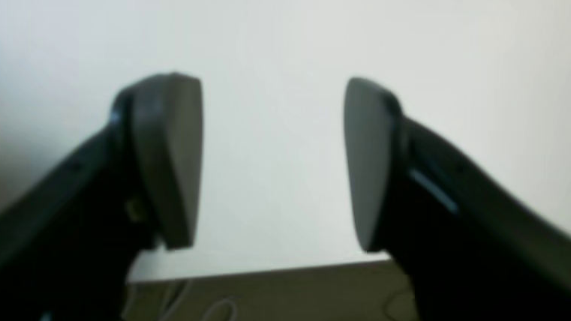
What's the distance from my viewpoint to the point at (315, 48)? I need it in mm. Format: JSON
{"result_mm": 204}
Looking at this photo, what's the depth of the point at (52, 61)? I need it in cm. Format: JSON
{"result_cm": 17.3}
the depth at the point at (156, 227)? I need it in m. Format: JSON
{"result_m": 0.089}
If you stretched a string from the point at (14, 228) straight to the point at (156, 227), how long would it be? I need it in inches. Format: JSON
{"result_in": 1.2}
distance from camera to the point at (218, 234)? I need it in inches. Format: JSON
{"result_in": 7.1}
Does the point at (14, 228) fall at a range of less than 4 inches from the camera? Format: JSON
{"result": true}
